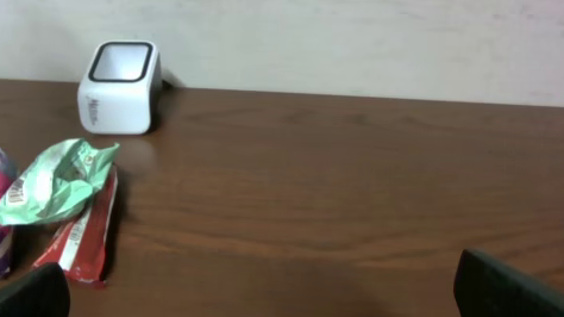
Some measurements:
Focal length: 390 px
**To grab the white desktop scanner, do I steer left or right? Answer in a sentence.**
To center on the white desktop scanner, the arm must translate left.

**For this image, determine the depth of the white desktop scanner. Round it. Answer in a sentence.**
The distance from the camera to the white desktop scanner is 0.46 m.

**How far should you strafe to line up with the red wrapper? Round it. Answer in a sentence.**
In the left-right direction, the red wrapper is displaced from the claw by 0.13 m left.

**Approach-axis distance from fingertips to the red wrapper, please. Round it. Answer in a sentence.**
The axial distance from the jaws to the red wrapper is 0.15 m.

